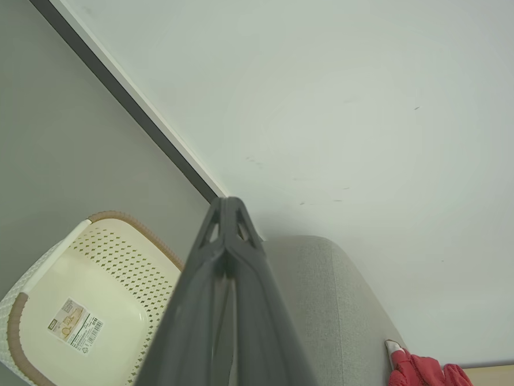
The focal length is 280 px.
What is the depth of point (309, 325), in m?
0.56
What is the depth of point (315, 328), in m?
0.55
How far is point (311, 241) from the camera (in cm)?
72.2
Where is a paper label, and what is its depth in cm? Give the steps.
Position in the image: (75, 326)
Edges: (57, 312), (96, 339)
Apparent span = sqrt((96 - 57)^2 + (339 - 312)^2) = 47 px
Actual span ≈ 8.4 cm
Distance = focal length * actual span / apparent span = 280 * 8.4 / 47 = 50.0 cm
